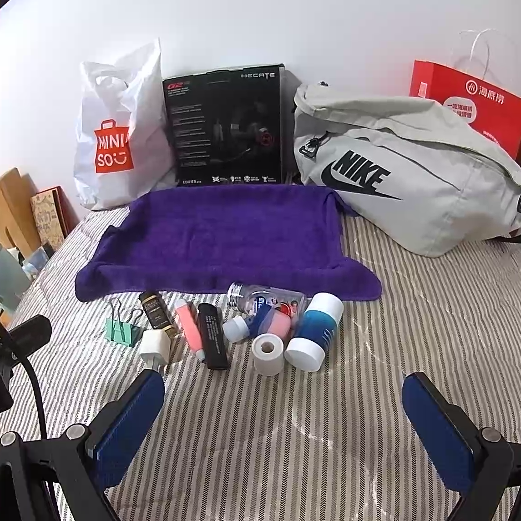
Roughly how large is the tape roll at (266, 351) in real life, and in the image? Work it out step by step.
Physical size: about 4.0 cm
Edge pixels: (267, 333), (267, 376)
Size in the image = 376 - 333 = 43 px
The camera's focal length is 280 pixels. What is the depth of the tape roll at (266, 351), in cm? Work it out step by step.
Depth = focal length * physical size / size in the image = 280 * 4.0 / 43 = 26.0 cm
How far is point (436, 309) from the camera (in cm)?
30.7
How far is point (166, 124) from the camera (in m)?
0.418
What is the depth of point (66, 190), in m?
0.624
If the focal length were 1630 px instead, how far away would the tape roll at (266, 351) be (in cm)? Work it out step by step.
Depth = focal length * physical size / size in the image = 1630 * 4.0 / 43 = 151.6 cm
